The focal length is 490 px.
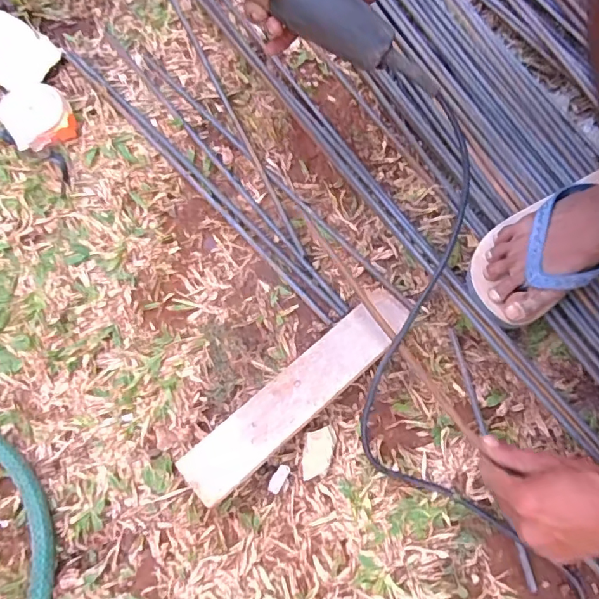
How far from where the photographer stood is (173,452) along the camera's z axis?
21.97 inches

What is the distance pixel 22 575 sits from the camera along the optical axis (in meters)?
0.557

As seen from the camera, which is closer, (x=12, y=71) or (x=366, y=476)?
(x=366, y=476)

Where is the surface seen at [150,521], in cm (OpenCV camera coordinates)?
(-15.3, 23.3, 54.5)

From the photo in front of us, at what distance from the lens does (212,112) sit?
657 mm

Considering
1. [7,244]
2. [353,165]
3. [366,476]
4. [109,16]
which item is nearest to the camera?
[366,476]

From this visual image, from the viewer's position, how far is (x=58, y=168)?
634mm

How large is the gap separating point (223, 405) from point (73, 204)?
1.014 feet

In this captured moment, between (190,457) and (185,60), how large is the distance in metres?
0.513

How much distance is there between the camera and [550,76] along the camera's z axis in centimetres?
69.0

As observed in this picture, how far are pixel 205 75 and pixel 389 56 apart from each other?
0.334 metres

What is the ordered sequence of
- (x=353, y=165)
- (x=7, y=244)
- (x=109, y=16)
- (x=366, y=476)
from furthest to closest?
(x=109, y=16), (x=7, y=244), (x=353, y=165), (x=366, y=476)

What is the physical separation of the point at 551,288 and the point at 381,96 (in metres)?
0.357

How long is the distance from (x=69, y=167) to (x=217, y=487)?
0.426m

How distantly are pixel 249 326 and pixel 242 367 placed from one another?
47 mm

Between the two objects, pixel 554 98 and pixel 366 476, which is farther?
pixel 554 98

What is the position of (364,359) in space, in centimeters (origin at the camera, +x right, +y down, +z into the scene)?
(7.1, 6.2, 51.4)

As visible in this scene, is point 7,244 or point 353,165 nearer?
point 353,165

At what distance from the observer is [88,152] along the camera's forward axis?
2.093 feet

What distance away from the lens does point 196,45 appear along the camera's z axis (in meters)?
0.678

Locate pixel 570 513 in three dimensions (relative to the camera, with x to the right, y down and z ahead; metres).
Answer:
(0.213, 0.166, 0.367)

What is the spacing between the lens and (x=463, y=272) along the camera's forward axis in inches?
22.48

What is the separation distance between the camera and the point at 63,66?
2.211ft
